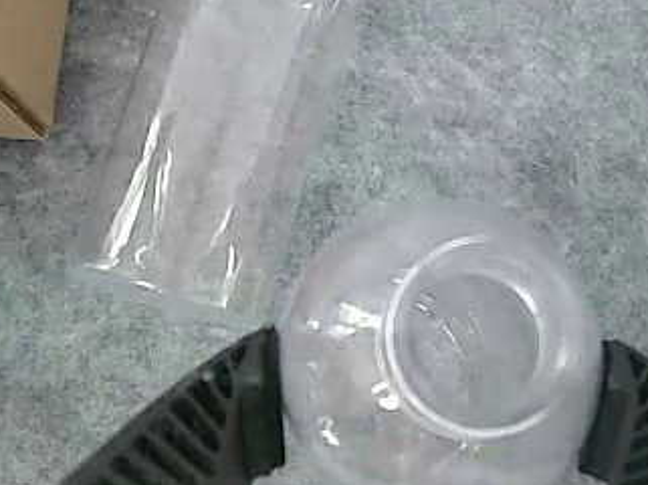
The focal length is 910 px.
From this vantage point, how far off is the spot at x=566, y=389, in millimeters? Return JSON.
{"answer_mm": 123}

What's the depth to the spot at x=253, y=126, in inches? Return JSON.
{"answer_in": 8.0}

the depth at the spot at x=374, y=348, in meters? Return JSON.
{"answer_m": 0.124}

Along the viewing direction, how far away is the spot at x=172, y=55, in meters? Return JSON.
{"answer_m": 0.222}

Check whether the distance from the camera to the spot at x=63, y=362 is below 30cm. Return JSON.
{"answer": true}

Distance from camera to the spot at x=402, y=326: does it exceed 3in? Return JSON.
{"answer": true}

